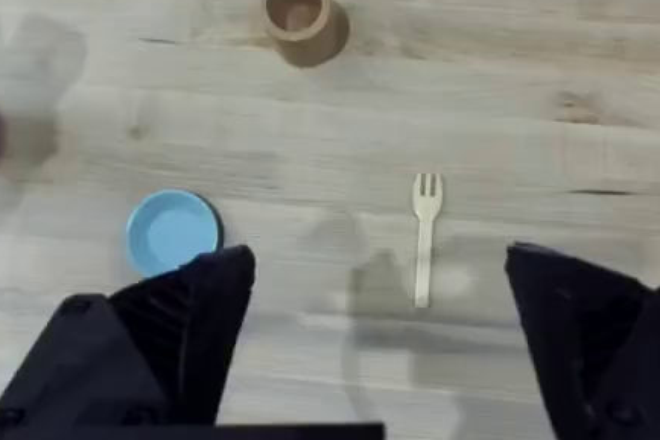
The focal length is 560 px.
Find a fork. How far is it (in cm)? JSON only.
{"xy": [428, 184], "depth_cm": 47.5}
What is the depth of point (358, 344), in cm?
46.8
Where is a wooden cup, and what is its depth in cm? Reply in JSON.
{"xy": [306, 23], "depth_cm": 47.2}
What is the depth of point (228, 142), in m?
0.485
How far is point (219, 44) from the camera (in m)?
0.492
